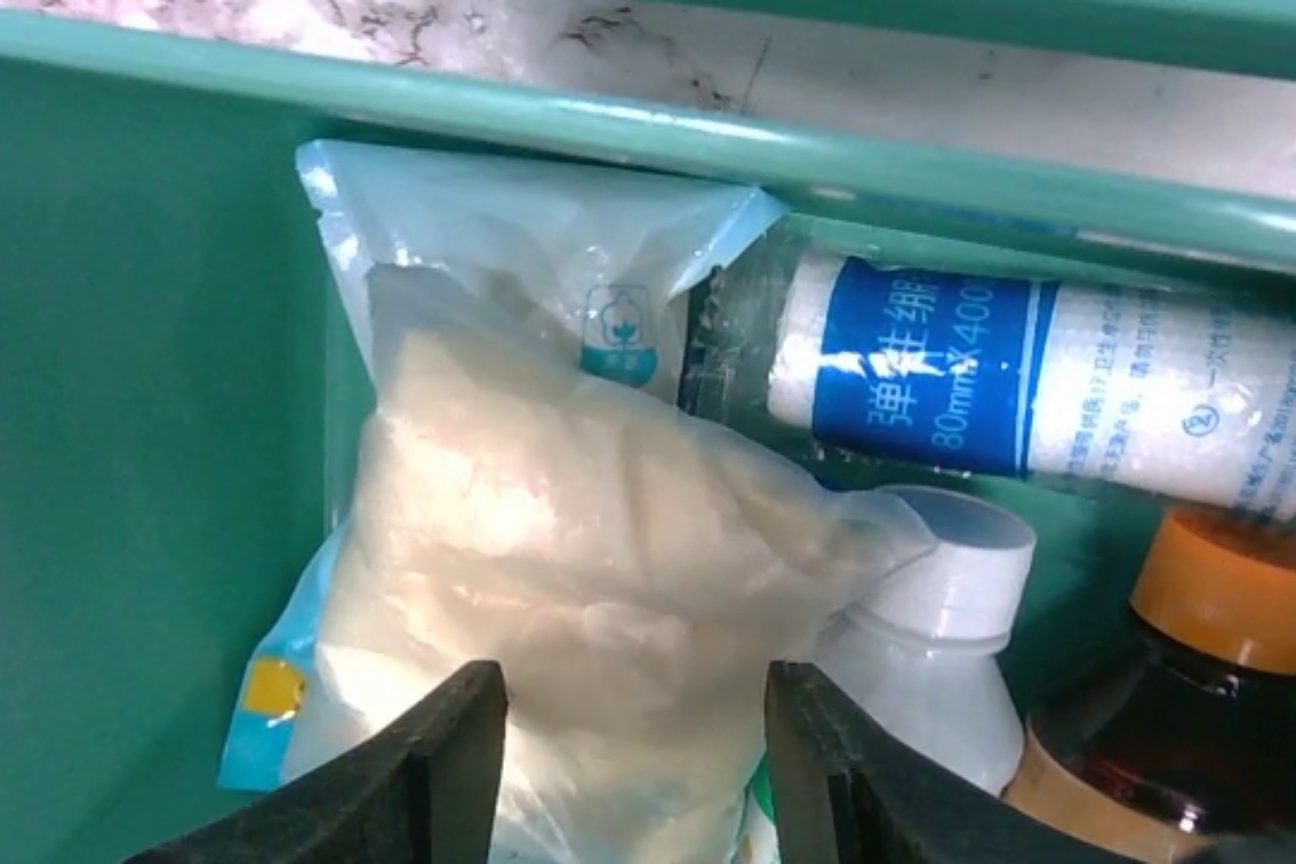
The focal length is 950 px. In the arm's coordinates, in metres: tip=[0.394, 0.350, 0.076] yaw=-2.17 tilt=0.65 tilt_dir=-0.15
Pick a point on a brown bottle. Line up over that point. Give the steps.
Brown bottle: pixel (1177, 750)
Spot straight below the gripper: (639, 671)
Offset right in the picture ≈ 0.082 m
Offset up in the picture ≈ -0.009 m
Picture right, in the arm's axes = (cos(yaw), sin(yaw)) = (cos(-2.17), sin(-2.17)) = (-0.564, -0.826)
Picture up, in the arm's axes = (-sin(yaw), cos(yaw)) = (0.826, -0.564)
Move = offset right · picture right + offset up · picture up = 0.082 · (-0.564, -0.826) + (-0.009) · (0.826, -0.564) = (-0.054, -0.063) m
New position = tip + move = (0.394, 0.350) + (-0.054, -0.063) = (0.340, 0.287) m
Length of the move = √((-0.054)² + (-0.063)²) = 0.083 m
Lined up to begin with (within 0.02 m)? 0.083 ≥ 0.02, so no
